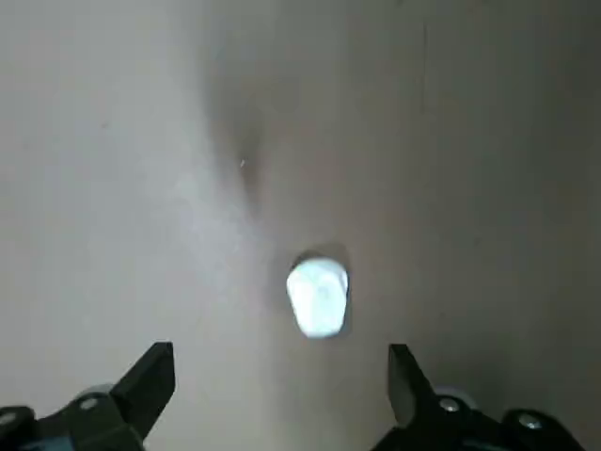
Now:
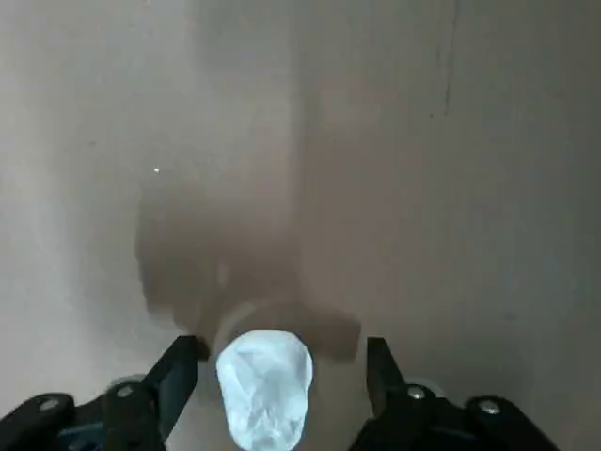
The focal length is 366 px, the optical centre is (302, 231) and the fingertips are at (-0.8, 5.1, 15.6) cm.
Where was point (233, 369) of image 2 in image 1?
[299, 284]
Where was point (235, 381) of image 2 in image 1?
[300, 291]
